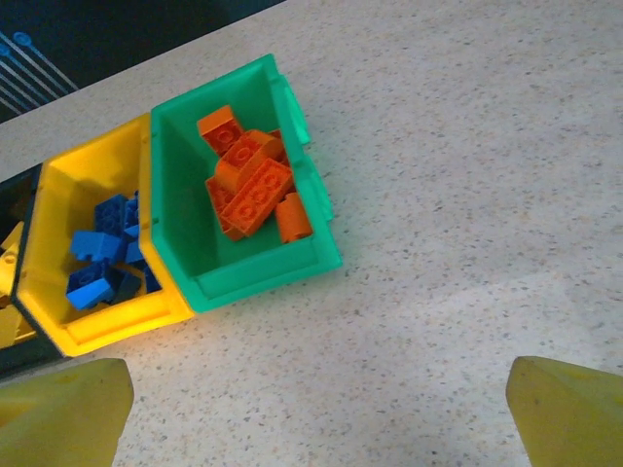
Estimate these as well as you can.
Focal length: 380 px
**Question:** After rotating the image a quarter turn to the right, would the orange lego located at x=254, y=203 sit above or below the blue lego located at x=90, y=245?
**Answer:** below

**Question:** After flipping this image so top swaps with bottom, is the yellow bin located at x=79, y=179 on the left or right?
**Answer:** left

**Question:** To tow the blue lego located at x=90, y=245 closer to the centre of the photo, which side of it should the rope be tied to, right or left?
**Answer:** right

**Question:** If the orange lego located at x=254, y=203 rested centered on top of the green container located at x=217, y=271, would it hide the green container located at x=217, y=271 from a camera looking straight down?
**Answer:** no

**Question:** When carrying the blue lego located at x=90, y=245 past obstacles, does the arm need more clearance than with the green container located at x=217, y=271?
**Answer:** no

